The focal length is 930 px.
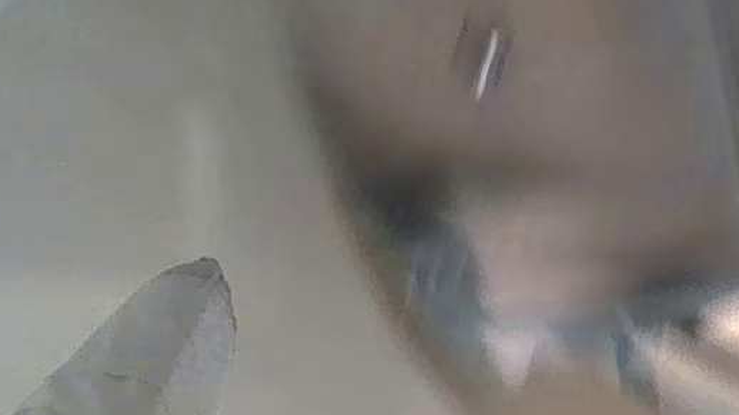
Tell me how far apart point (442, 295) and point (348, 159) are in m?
0.038

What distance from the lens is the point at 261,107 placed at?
21.6cm

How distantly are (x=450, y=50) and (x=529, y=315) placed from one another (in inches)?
2.48

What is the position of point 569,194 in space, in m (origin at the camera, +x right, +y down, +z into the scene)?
(0.047, -0.003, 0.213)

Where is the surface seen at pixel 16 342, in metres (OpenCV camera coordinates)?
(-0.077, 0.031, 0.216)

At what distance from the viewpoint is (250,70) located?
8.49 inches

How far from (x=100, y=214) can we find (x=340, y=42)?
0.213ft

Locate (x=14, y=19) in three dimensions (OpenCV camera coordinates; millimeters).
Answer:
(-73, -38, 214)

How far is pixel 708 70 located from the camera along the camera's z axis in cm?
21.2

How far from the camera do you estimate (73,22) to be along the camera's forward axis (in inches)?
8.45

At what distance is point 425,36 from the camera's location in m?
0.211

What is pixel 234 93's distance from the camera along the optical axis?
0.708ft

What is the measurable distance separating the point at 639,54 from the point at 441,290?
70 mm

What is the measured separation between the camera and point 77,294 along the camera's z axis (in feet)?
0.707

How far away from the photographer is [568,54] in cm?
20.9

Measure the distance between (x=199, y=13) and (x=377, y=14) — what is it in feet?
0.126

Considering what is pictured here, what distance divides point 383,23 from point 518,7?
0.098ft

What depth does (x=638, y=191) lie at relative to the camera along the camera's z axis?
0.213 meters
